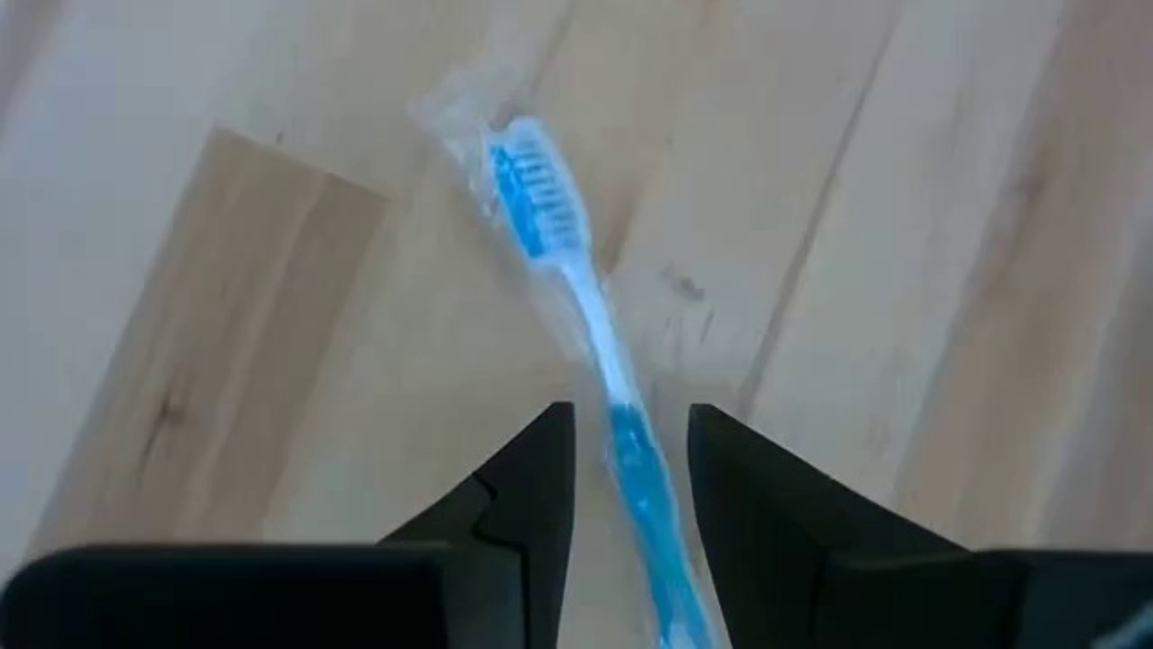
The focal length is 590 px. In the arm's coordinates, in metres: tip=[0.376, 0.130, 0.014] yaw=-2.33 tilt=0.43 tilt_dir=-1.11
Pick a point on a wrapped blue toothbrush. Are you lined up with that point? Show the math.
Wrapped blue toothbrush: pixel (575, 309)
Where the gripper would land: (607, 412)
Error right in the image ≈ -0.008 m
Error up in the image ≈ 0.023 m
Image right, in the arm's axes = (cos(yaw), sin(yaw)) = (cos(-2.33), sin(-2.33)) = (-0.688, -0.725)
Image up, in the arm's axes = (-sin(yaw), cos(yaw)) = (0.725, -0.688)
Move = error right · image right + error up · image up = -0.008 · (-0.688, -0.725) + 0.023 · (0.725, -0.688) = (0.022, -0.010) m
Target = tip + move = (0.376, 0.130) + (0.022, -0.010) = (0.398, 0.120) m
Length of the move = √(0.022² + (-0.010)²) = 0.024 m
Lined up (within 0.02 m)? 0.024 ≥ 0.02, so no
